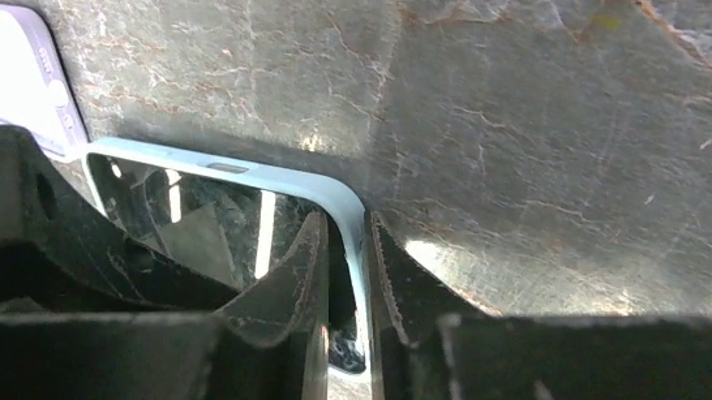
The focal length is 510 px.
Query: Find which of the lilac case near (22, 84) and the phone near (224, 215) is closer to the robot's fingertips.
Result: phone
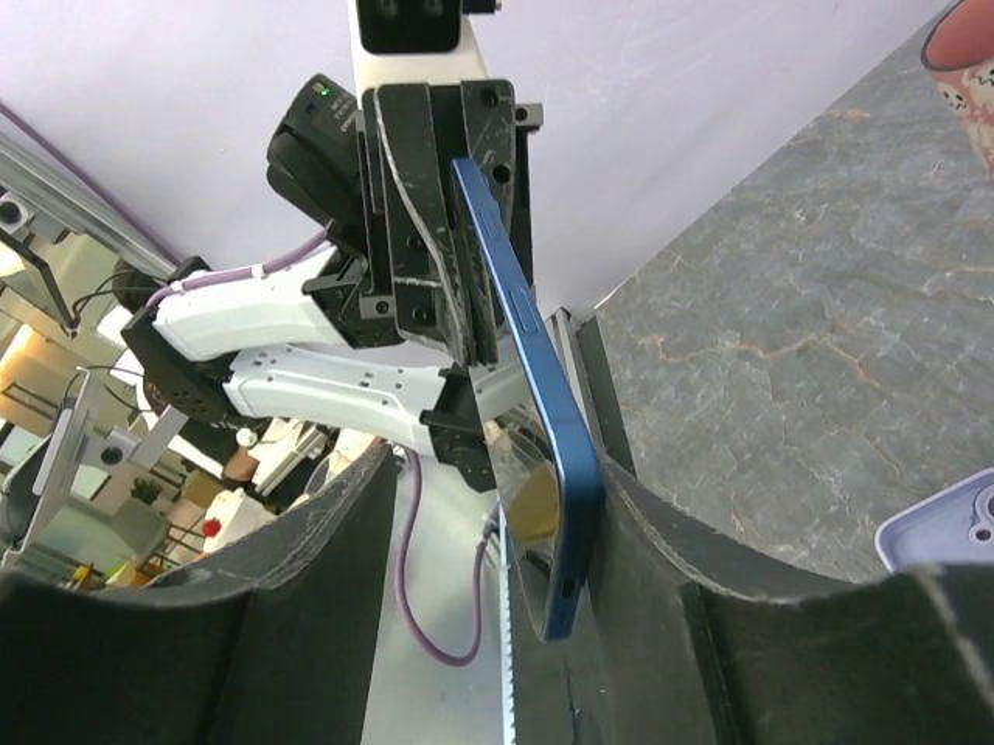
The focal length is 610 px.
Query: Find which of the lilac case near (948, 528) and the blue phone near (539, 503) is closer to the robot's fingertips.
Result: blue phone
